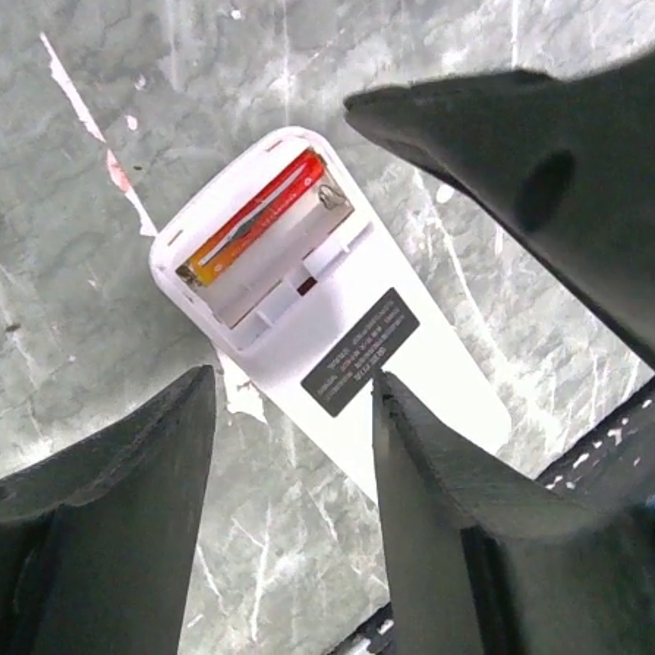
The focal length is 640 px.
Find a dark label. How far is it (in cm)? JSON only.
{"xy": [356, 358], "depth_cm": 17.6}
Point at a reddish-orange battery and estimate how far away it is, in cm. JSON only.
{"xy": [295, 179], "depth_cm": 15.6}
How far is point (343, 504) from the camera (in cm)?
21.4
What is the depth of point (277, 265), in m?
0.16
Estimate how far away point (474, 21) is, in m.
0.18
